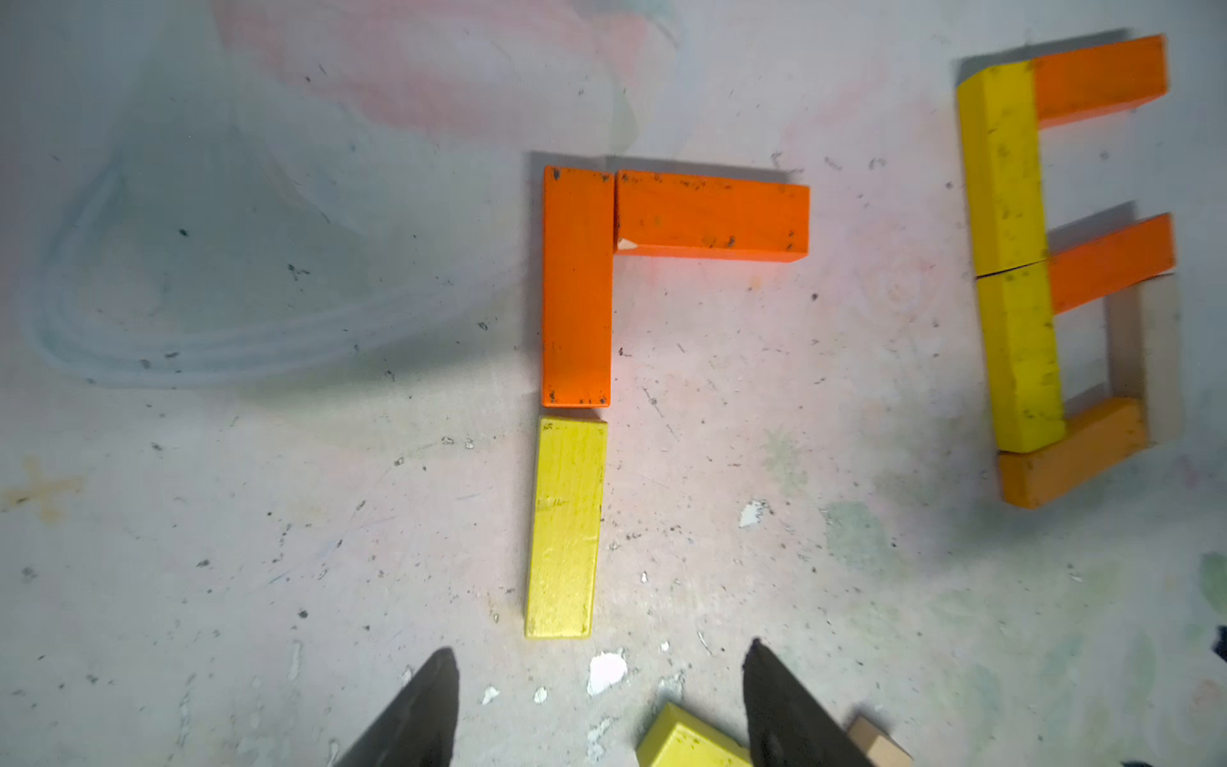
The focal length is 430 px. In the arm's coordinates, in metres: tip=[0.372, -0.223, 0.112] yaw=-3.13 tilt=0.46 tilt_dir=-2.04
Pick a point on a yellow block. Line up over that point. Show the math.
Yellow block: pixel (566, 528)
Where the gripper would land: (555, 522)
Gap right in the picture ≈ 0.005 m
Gap up in the picture ≈ -0.002 m
Picture right, in the arm's axes = (cos(yaw), sin(yaw)) = (cos(-3.13), sin(-3.13)) = (-1.000, -0.012)
Picture up, in the arm's axes = (-sin(yaw), cos(yaw)) = (0.012, -1.000)
Move = gap right * picture right + gap up * picture up = 0.005 * (-1.000, -0.012) + (-0.002) * (0.012, -1.000) = (-0.005, 0.002) m
New position = tip + move = (0.372, -0.223) + (-0.005, 0.002) = (0.367, -0.221) m
Length of the move = sqrt((-0.005)^2 + 0.002^2) = 0.005 m
Lined up to begin with (within 0.02 m)? 0.005 < 0.02, so yes
